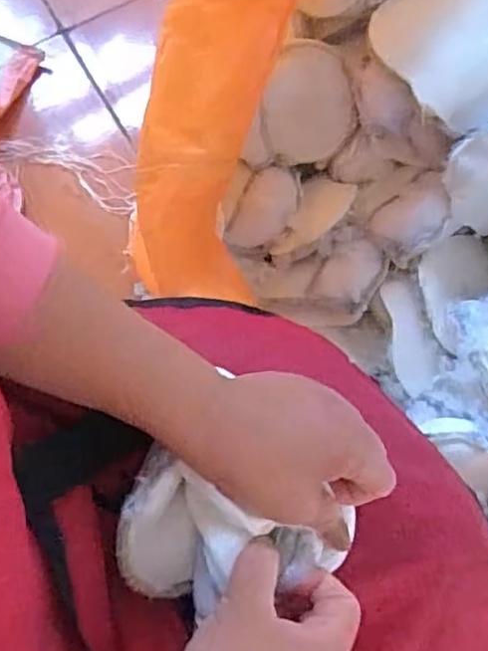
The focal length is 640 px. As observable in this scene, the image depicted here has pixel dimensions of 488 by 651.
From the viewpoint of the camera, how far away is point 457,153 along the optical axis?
63.8 centimetres

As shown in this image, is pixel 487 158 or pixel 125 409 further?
pixel 487 158

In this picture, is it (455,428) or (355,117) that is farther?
(355,117)

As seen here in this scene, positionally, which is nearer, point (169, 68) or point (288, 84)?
point (169, 68)

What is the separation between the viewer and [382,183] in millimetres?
751

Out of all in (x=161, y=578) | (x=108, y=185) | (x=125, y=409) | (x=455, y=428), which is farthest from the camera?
(x=108, y=185)

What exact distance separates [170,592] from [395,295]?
474mm

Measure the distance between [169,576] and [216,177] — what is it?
36.8 centimetres

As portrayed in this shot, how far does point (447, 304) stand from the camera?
72.5cm

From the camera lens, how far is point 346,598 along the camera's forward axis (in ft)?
1.155

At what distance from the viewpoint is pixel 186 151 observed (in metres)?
0.572

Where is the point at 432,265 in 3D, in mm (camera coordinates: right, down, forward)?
(220, -71, 742)

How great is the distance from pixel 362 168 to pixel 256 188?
0.132m

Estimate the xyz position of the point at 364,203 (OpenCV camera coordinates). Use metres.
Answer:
(0.143, -0.146, 0.751)

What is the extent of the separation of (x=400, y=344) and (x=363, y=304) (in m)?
0.064

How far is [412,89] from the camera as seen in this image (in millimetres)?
655

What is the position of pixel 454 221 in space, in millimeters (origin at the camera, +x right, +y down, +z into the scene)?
(236, -117, 707)

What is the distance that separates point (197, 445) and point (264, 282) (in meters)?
0.481

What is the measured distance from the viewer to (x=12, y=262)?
0.292 metres

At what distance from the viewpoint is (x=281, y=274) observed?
80.0cm

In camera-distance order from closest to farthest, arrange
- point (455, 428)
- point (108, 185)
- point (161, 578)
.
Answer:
point (161, 578) → point (455, 428) → point (108, 185)

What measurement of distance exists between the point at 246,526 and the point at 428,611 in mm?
147

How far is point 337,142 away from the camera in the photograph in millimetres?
763
